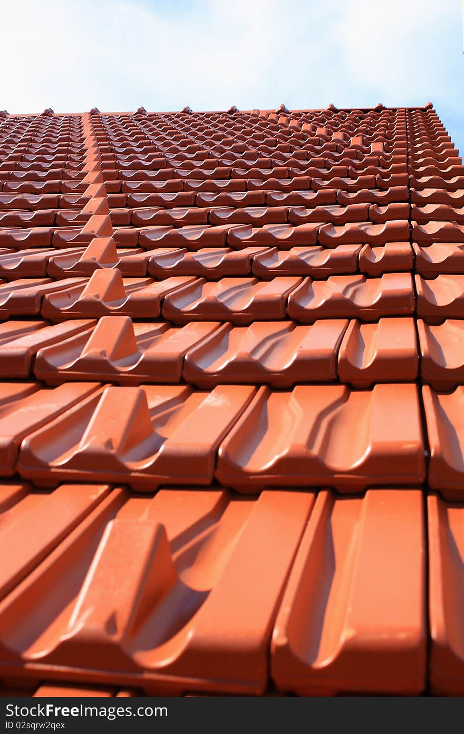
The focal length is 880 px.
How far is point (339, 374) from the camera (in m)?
1.157
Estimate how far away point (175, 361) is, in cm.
120.6
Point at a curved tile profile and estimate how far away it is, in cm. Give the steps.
Position in the image: (136, 436)
Edges: (20, 458), (242, 412)
Size in pixels = √((242 − 20)² + (458 − 412)²) = 227 px
Physical size ≈ 27.0 cm
Depth = focal length × physical size / size in pixels = 880 × 27.0 / 227 = 104.7 cm
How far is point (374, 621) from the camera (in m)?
0.782
